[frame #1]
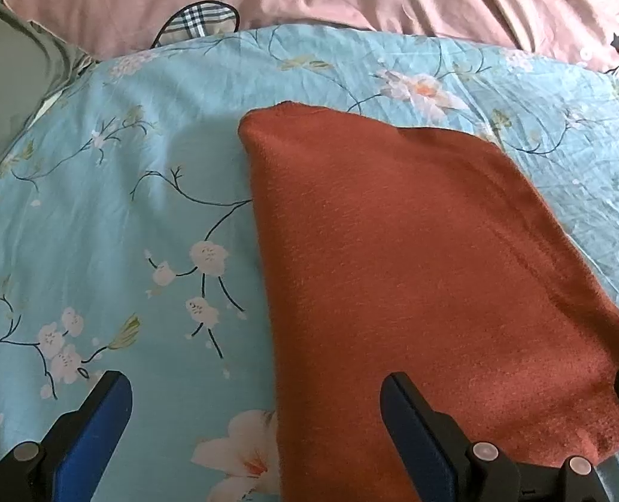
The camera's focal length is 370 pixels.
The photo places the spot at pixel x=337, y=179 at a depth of 24.4 centimetres.
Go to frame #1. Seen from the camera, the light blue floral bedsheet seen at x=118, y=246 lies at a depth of 25.8 centimetres.
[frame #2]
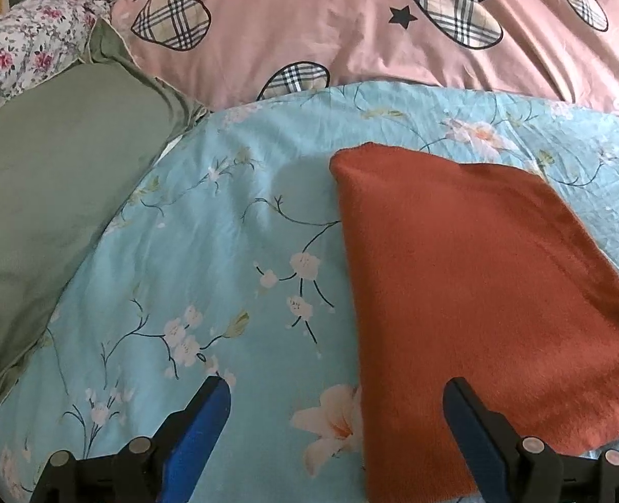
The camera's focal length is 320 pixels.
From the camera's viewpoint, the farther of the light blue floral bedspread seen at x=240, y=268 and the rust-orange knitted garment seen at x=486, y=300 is the light blue floral bedspread.
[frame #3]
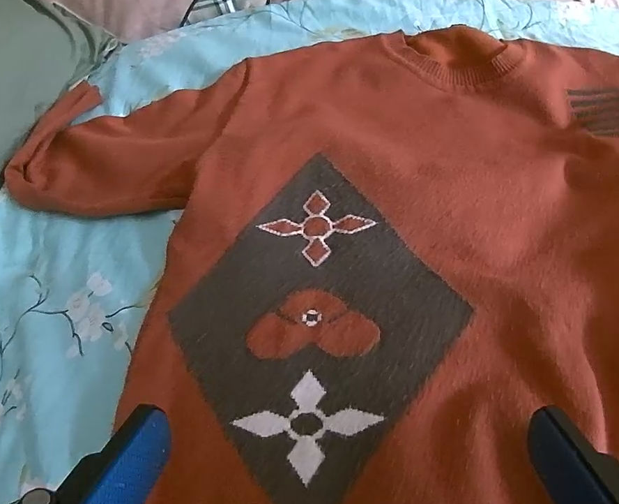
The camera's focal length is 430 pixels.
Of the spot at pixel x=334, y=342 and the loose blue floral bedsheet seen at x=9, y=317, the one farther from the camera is the loose blue floral bedsheet seen at x=9, y=317.
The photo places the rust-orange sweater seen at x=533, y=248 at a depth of 25.0 centimetres.
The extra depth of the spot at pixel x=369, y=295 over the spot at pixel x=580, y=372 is 5.6 centimetres.
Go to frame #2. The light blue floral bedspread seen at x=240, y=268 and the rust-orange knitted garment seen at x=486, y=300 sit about 20.9 centimetres from each other.
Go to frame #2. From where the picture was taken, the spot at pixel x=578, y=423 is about 11.0 centimetres away.
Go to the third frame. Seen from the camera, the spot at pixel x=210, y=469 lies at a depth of 18.0 centimetres.
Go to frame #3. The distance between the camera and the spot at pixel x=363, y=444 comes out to 17.7 centimetres.
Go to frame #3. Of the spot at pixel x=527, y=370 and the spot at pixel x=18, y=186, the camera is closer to the spot at pixel x=527, y=370.
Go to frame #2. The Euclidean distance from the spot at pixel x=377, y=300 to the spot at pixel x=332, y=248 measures 10.6 centimetres.
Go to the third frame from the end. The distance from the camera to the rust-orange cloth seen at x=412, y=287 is 19.5 centimetres.
